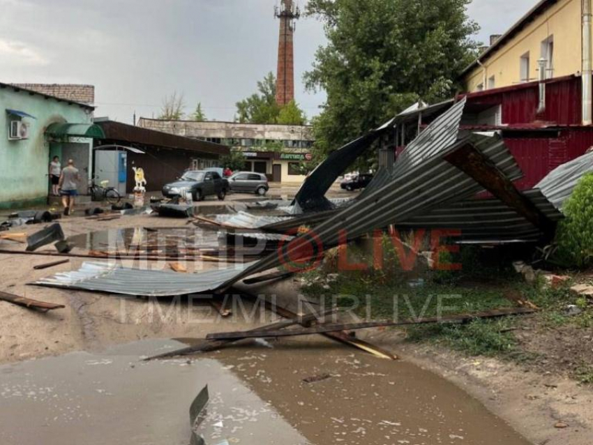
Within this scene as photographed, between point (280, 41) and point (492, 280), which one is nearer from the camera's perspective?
point (492, 280)

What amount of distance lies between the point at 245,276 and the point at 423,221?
2.68 m

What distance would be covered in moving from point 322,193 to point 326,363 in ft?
27.7

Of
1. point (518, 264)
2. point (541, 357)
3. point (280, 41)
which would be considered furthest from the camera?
point (280, 41)

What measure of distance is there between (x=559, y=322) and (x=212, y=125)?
55.7 m

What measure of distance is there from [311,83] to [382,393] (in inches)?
941

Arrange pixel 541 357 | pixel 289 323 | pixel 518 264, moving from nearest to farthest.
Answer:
pixel 541 357
pixel 289 323
pixel 518 264

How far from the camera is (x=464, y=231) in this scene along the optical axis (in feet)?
25.6

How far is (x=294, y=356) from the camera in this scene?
5.57 meters

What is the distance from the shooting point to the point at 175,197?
23.4 meters

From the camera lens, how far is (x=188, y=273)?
817cm

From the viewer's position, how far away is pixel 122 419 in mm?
4133

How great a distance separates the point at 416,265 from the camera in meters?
8.28

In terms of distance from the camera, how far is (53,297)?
6.75m

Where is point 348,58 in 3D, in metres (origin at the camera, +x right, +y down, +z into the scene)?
(2.12, -6.69, 22.69)

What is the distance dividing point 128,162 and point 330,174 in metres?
18.9

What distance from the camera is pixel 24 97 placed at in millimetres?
19250

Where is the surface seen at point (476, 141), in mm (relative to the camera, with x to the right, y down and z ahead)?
(1646, -736, 5086)

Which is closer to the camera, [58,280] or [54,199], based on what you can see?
[58,280]

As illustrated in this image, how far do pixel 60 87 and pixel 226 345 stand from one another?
96.2 feet

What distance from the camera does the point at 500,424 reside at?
4.03m

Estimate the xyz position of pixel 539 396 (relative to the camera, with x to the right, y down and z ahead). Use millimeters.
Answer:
(1836, 1315, 4207)

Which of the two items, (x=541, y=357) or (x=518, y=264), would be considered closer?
(x=541, y=357)
